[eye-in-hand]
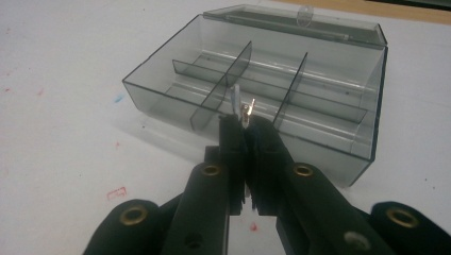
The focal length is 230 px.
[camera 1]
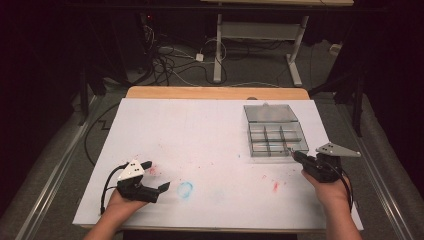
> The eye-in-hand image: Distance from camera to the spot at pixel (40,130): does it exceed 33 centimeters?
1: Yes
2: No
2
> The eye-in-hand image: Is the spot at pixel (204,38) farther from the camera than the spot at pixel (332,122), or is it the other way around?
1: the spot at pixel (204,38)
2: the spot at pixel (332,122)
1
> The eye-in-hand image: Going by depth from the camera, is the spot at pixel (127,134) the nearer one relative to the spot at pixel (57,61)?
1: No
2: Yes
2
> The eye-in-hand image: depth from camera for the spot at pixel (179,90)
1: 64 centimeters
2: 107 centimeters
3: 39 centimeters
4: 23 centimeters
4
